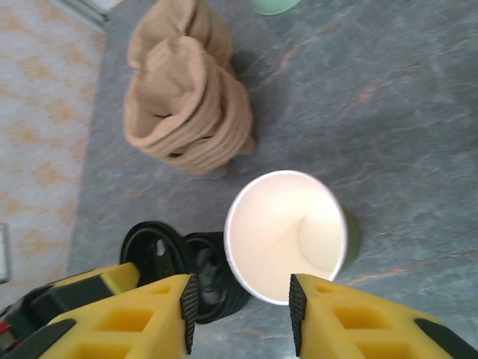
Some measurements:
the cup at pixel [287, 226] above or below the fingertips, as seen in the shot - above
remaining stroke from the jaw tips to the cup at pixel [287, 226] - 0.164m
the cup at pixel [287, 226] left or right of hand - right
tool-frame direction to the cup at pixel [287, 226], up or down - down
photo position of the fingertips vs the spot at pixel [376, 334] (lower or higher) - higher
